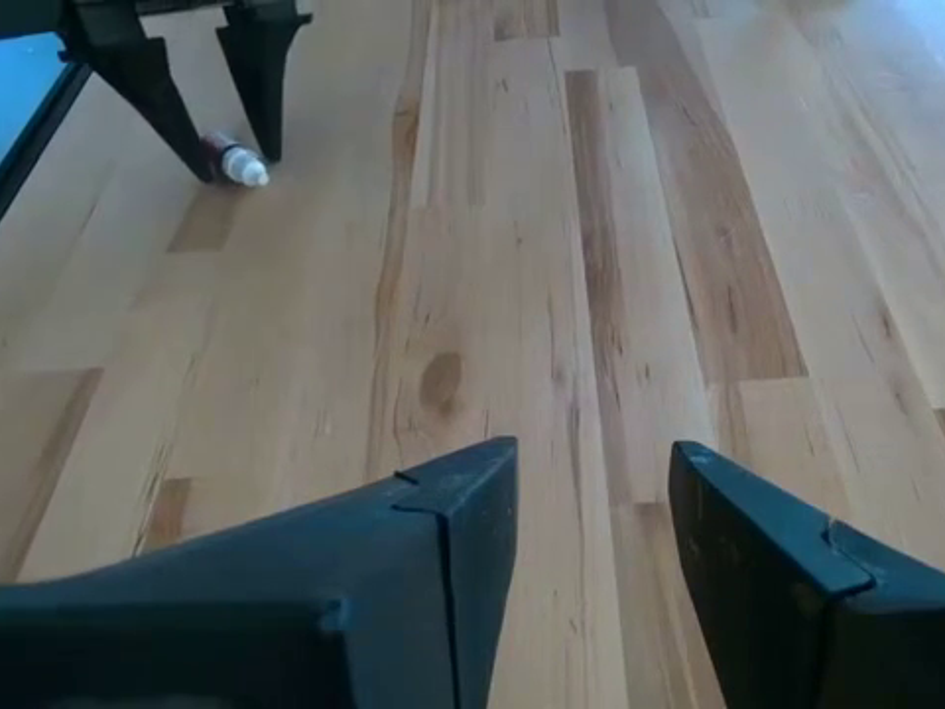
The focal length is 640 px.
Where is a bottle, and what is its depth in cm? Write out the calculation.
Location: (239, 160)
Edges: (210, 135), (262, 186)
Size in the image = sqrt((262 - 210)^2 + (186 - 135)^2) = 73 px
Physical size ≈ 4.1 cm
Depth = focal length * physical size / size in the image = 640 * 4.1 / 73 = 35.9 cm
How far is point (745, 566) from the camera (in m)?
0.076
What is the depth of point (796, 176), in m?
0.332
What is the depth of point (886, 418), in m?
0.252
